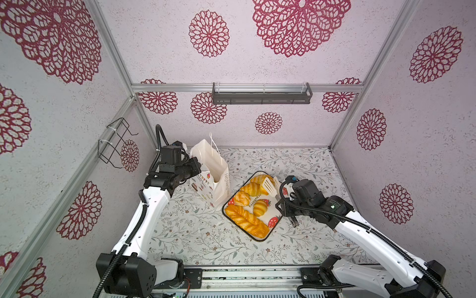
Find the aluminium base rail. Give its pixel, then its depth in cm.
(199, 282), 74.5 cm
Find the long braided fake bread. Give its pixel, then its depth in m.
(248, 221), 0.880 m
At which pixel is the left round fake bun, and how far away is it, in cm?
(242, 198), 95.1 cm
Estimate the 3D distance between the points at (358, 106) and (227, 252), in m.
1.027
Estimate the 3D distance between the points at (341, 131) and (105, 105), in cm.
127.5
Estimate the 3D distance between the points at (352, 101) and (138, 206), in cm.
114.4
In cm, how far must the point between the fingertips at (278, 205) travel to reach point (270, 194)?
5.6
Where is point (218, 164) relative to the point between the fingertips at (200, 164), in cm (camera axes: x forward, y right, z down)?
10.9, 6.9, 0.0
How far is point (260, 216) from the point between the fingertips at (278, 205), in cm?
18.9
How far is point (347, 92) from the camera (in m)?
0.992
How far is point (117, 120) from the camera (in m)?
0.831
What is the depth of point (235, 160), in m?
1.182
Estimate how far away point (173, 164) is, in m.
0.576
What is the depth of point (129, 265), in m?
0.381
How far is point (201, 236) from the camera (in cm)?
87.3
